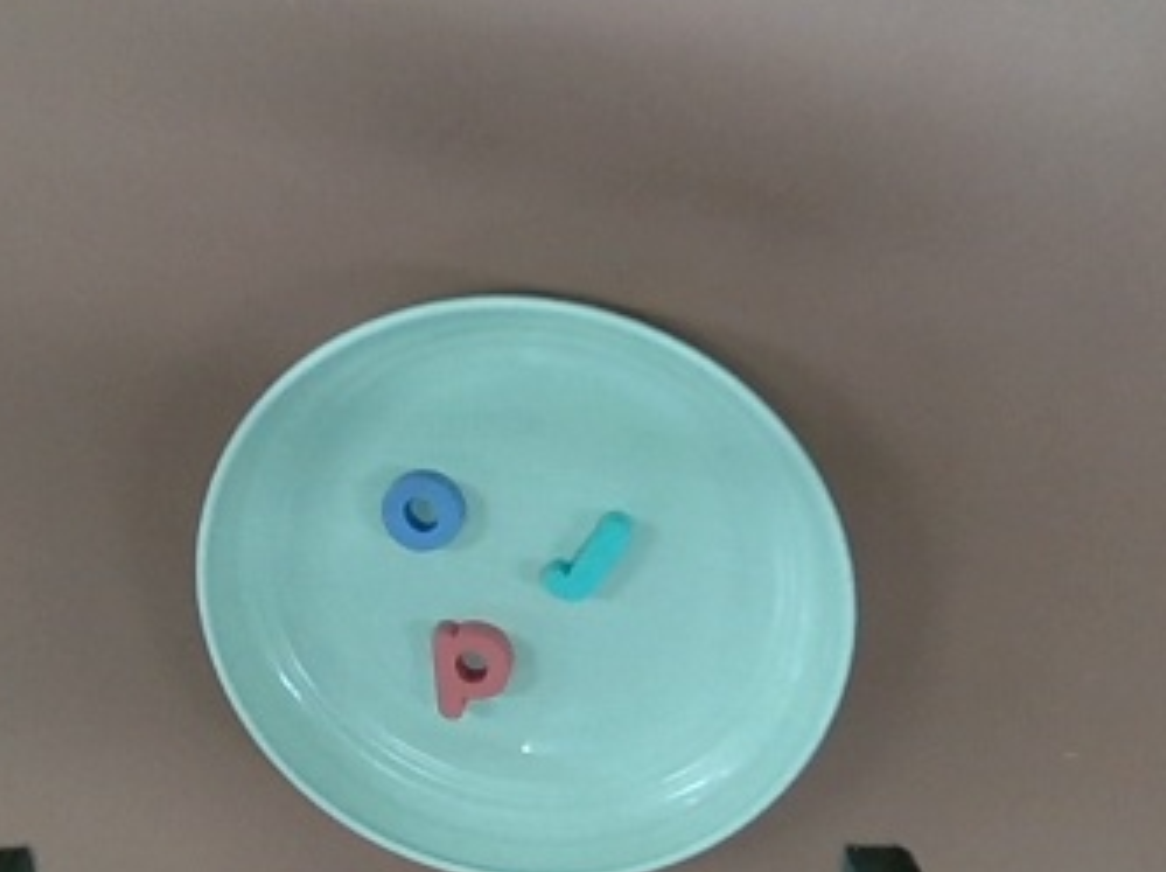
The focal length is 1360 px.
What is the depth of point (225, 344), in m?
0.420
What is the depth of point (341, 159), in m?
0.396
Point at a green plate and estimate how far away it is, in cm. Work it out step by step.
Pixel: (670, 698)
Edges: (201, 591), (852, 591)
Span in the image = 852 - 201 = 651 px
Actual span ≈ 19.6 cm
Depth = focal length * actual span / span in the image = 1360 * 19.6 / 651 = 40.9 cm
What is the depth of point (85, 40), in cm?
39.4
